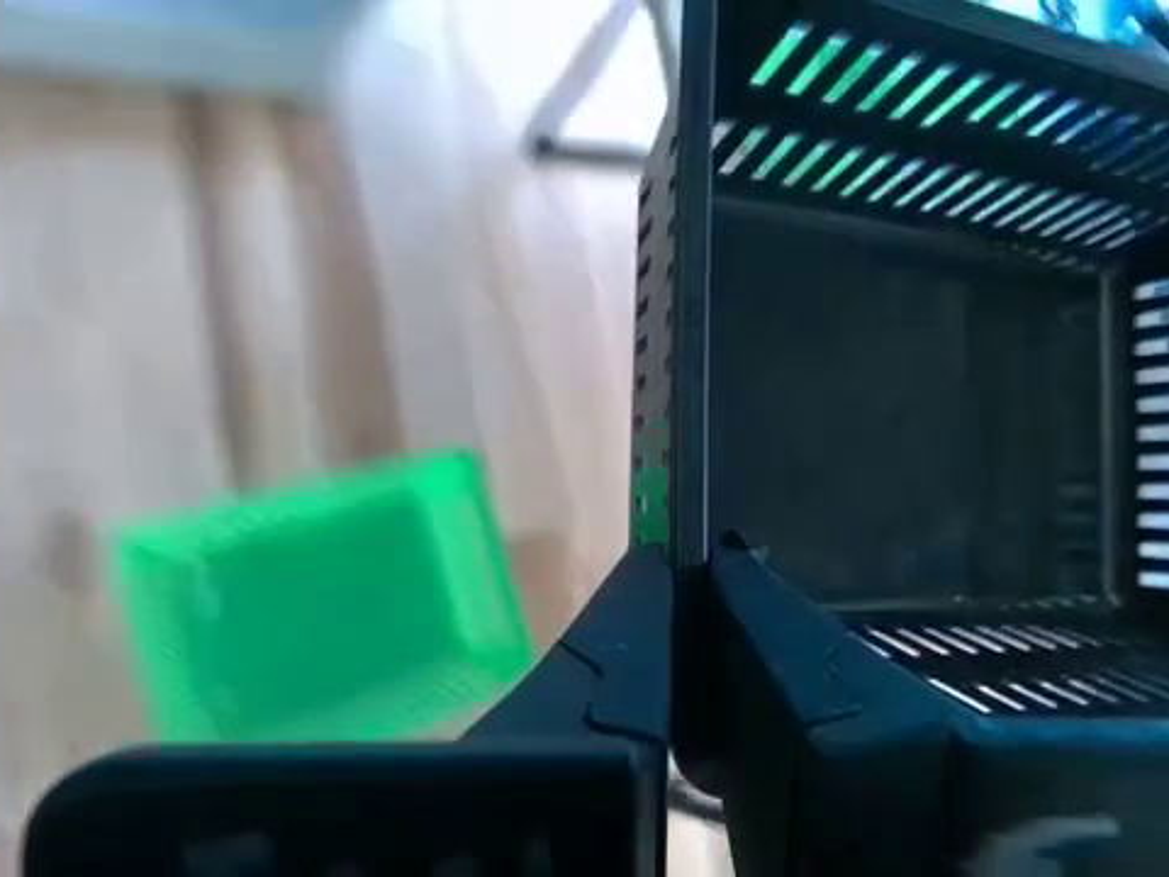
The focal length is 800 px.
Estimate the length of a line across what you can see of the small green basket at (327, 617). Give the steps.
Real span ≈ 15.4 cm
Edges: (138, 664), (507, 574)
Span in the image = √((507 − 138)² + (664 − 574)²) = 380 px
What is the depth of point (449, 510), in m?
0.394
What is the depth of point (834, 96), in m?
0.156
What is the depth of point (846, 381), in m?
0.185
